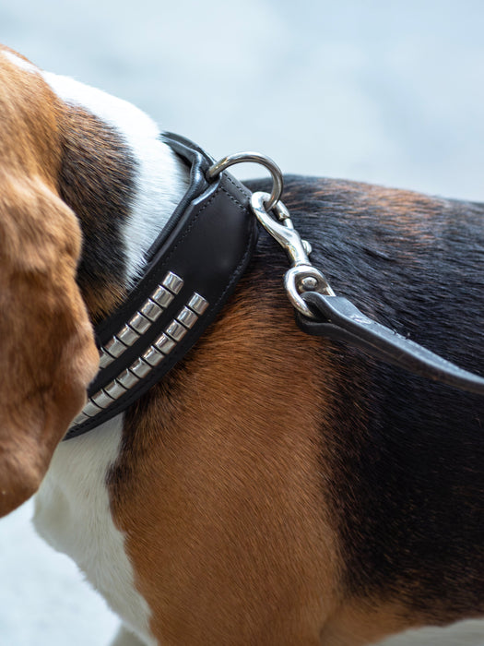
(1) Tell me how wide the metal d-ring at pixel <252, 160> is. Roughly is fine.
Solution: about 34 millimeters
(2) please estimate depth for the black leather collar at pixel <172, 289>
Roughly is fine.
Solution: about 544 millimeters
(3) Depth estimate for the leash clip at pixel <294, 252>, please. Roughly is fine.
Solution: about 559 millimeters
(4) How wide is the black leather collar at pixel <172, 289> from the gripper's point of view? Roughly is fine.
Solution: about 39 millimeters
